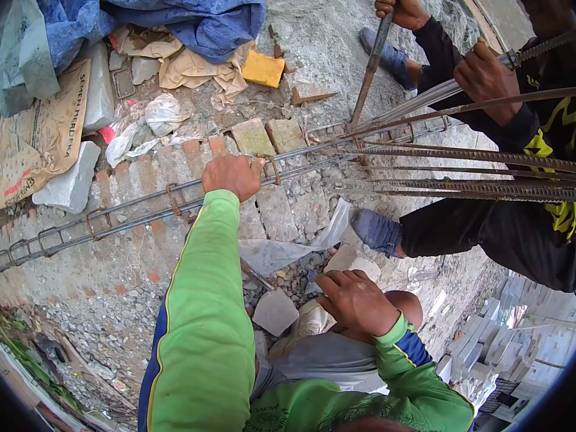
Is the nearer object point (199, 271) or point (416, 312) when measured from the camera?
point (199, 271)

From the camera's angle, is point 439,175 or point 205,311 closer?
point 205,311

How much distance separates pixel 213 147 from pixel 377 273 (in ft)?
2.084

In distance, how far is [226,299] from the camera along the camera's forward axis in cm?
21.3

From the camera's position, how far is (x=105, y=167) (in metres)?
0.435

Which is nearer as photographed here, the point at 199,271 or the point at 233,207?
the point at 199,271

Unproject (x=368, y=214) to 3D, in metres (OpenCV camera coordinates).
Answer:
(0.240, 0.002, 0.630)

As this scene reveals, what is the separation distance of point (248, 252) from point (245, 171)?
0.783 feet

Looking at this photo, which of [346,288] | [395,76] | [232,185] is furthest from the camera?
[395,76]

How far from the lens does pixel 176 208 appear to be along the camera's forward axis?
0.396 m

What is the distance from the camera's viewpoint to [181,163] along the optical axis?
0.474 metres

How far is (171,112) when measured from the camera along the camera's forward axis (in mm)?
473

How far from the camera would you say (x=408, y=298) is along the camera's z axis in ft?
1.278

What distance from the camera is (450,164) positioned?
2.457 feet

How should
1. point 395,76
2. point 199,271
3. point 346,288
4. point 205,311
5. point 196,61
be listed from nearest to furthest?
point 205,311 < point 199,271 < point 346,288 < point 196,61 < point 395,76

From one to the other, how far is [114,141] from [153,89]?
0.192 meters

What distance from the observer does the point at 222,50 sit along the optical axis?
16.92 inches

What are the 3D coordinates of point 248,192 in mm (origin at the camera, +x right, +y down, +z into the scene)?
(-73, -42, 398)

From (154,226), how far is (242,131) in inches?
12.84

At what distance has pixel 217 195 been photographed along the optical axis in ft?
1.150

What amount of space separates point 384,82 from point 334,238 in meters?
0.531

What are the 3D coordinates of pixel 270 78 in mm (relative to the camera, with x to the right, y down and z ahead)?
(-45, -360, 502)

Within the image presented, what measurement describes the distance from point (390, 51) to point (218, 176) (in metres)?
0.662
